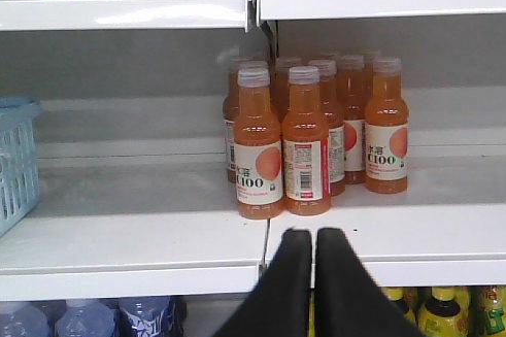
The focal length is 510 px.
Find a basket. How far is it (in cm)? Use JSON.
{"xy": [10, 186], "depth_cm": 65.6}
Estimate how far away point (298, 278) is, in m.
0.092
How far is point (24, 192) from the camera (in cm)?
69.1
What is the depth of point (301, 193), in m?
0.676
